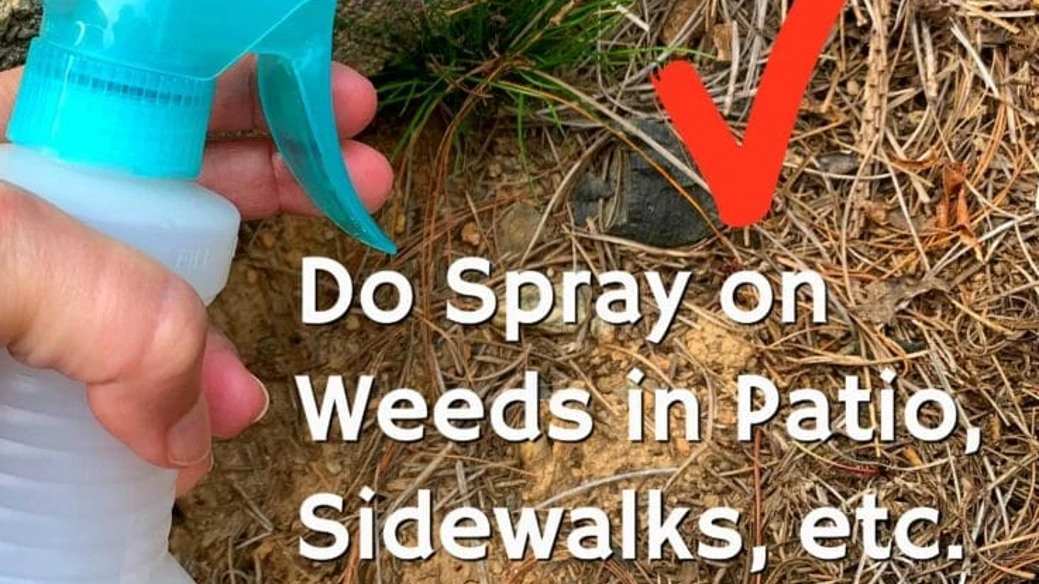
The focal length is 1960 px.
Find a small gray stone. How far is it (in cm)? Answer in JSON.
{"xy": [649, 196], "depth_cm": 53.5}
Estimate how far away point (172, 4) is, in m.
0.382
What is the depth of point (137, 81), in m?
0.380
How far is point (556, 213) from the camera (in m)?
0.540
